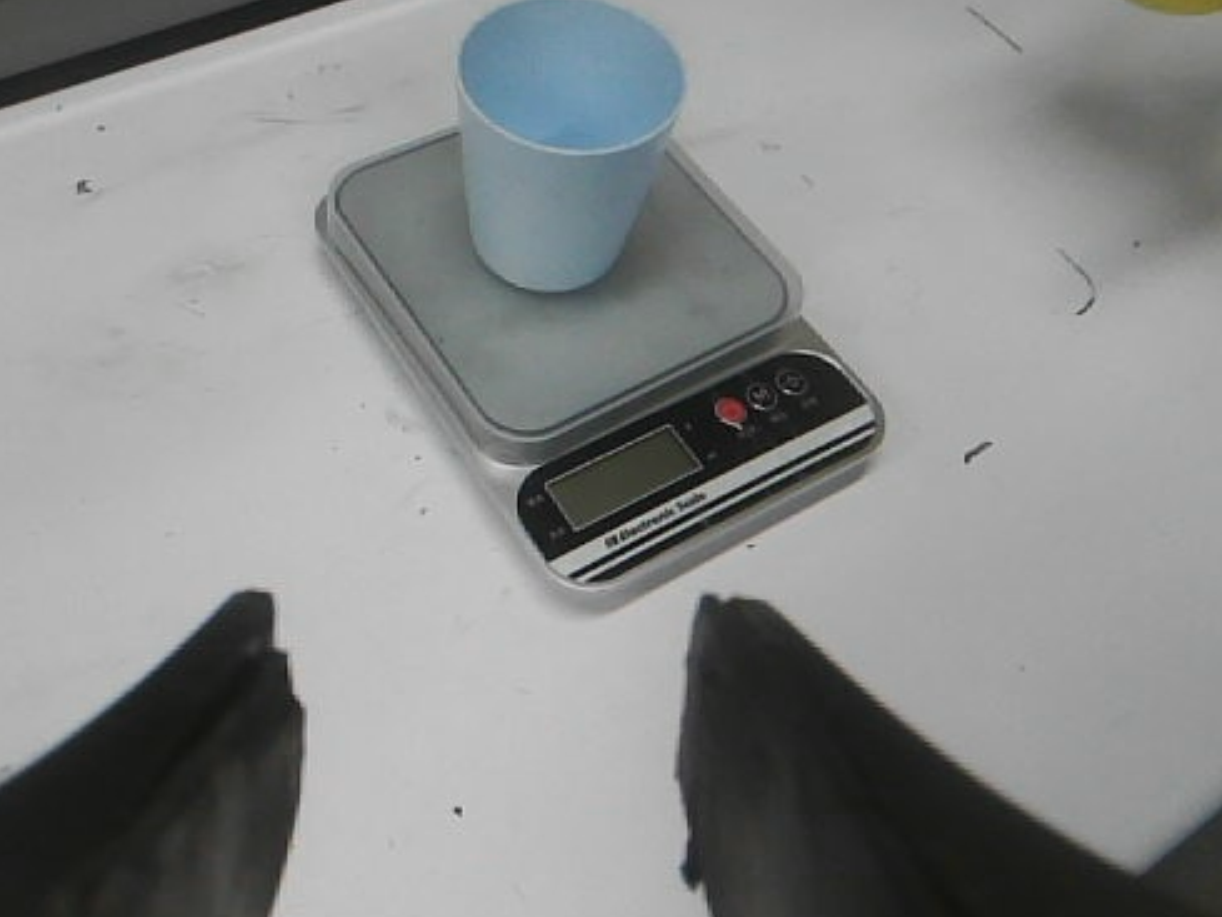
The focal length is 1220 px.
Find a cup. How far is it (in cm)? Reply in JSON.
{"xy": [568, 78], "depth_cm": 43.2}
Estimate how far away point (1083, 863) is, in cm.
7.5
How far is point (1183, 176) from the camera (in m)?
0.565
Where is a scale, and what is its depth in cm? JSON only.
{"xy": [658, 411], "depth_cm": 43.8}
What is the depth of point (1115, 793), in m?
0.394
